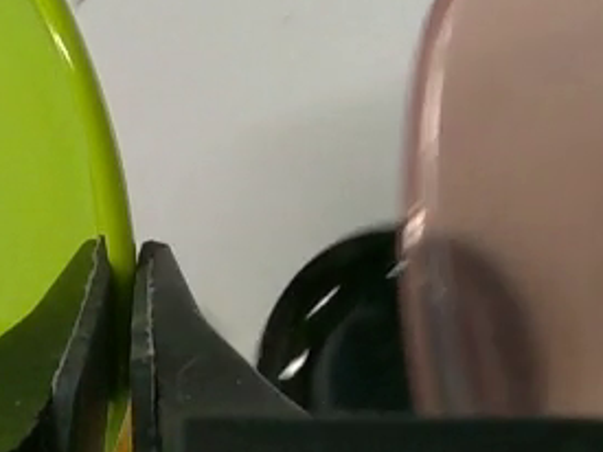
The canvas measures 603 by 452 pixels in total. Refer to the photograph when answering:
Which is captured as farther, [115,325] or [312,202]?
[312,202]

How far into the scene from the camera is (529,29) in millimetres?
314

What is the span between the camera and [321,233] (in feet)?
1.64

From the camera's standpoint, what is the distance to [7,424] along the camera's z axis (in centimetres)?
7.3

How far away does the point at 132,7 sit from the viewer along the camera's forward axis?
69.9 cm

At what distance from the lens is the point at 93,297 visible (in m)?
0.11

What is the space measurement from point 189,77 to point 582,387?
0.35 meters

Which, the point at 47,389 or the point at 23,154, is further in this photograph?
the point at 23,154

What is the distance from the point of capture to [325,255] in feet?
1.54

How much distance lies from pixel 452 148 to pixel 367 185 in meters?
0.21

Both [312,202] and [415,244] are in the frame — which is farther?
[312,202]

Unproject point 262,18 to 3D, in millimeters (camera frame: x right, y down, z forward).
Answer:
(-28, -145, 597)

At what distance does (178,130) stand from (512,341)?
11.58 inches

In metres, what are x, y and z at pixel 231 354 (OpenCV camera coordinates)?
(-0.008, 0.014, 0.098)

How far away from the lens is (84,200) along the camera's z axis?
157 mm

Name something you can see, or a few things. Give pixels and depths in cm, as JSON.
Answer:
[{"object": "black plate", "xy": [338, 332], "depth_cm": 46.0}]

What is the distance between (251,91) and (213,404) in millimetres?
506

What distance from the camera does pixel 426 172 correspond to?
27.9 centimetres
